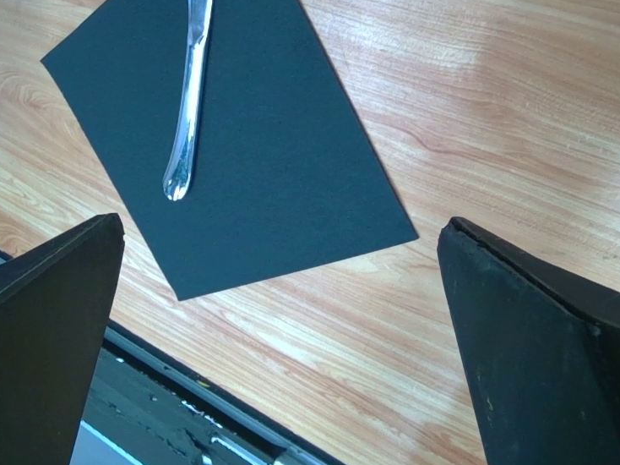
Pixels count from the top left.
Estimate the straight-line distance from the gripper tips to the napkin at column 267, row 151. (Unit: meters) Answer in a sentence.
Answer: The Euclidean distance from the gripper fingertips to the napkin at column 267, row 151 is 0.166 m.
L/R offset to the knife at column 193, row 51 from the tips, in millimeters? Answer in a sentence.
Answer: Centering the tool tip on the knife at column 193, row 51 calls for a sideways translation of 48 mm left.
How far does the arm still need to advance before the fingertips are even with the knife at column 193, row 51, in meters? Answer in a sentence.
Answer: The forward offset of the knife at column 193, row 51 from the gripper's fingertips along the gripper's axis is 0.164 m.
